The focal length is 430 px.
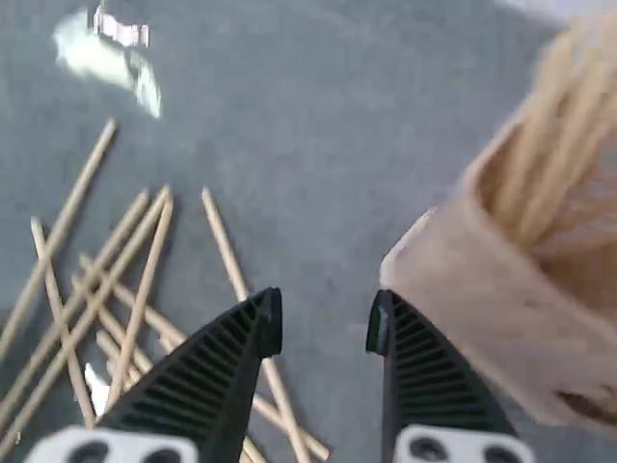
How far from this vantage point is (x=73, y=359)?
26.1 cm

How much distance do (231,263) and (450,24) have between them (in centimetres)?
25.6

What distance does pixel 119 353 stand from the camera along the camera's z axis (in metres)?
0.26

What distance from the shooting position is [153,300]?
0.28 m

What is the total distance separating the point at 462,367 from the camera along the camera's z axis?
3.72 inches

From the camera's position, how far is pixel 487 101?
0.33 metres

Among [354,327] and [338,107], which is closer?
[354,327]

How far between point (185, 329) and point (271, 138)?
0.14m

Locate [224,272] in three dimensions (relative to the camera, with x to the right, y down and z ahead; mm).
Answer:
(-61, 26, 282)

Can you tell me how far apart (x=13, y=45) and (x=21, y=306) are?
0.20 metres

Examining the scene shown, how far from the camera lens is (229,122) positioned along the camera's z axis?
0.32 meters

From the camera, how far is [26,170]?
29.9 cm

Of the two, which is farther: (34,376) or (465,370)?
(34,376)

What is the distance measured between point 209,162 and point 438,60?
0.19 meters

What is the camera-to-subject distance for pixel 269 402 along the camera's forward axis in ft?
0.85

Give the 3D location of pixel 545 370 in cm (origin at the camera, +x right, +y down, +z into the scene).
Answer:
(10.2, 6.3, 19.7)

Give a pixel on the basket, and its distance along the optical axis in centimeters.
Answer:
(482, 288), 17.4 centimeters

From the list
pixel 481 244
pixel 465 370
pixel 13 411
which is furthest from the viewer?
pixel 13 411
